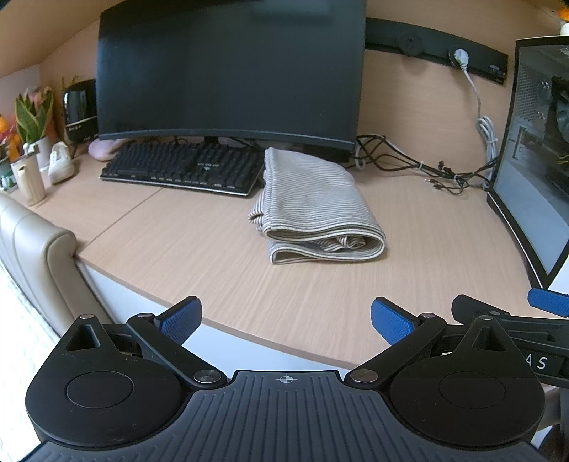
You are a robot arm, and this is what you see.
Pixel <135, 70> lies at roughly 48.4 centimeters from the camera.
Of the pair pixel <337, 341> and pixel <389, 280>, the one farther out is pixel <389, 280>.
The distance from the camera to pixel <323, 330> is 26.7 centimeters.
